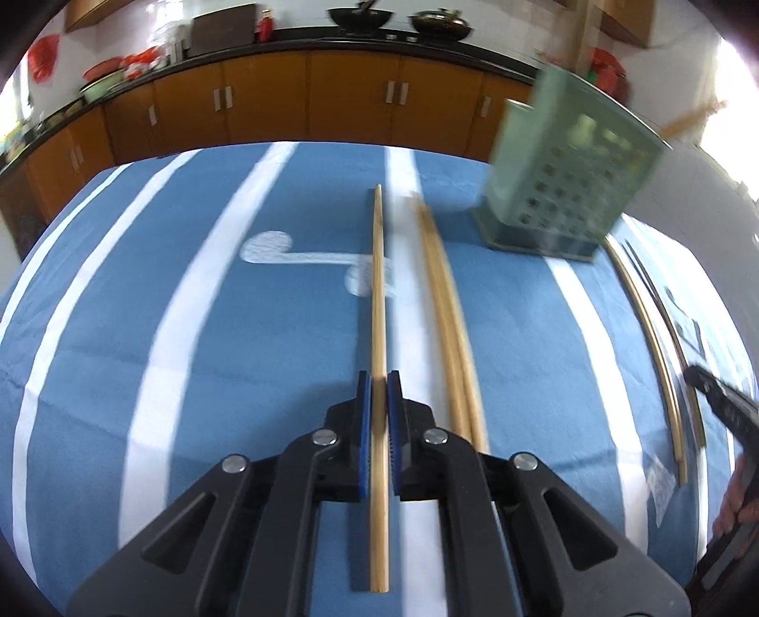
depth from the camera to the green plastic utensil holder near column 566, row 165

Approximately 14.7 cm.

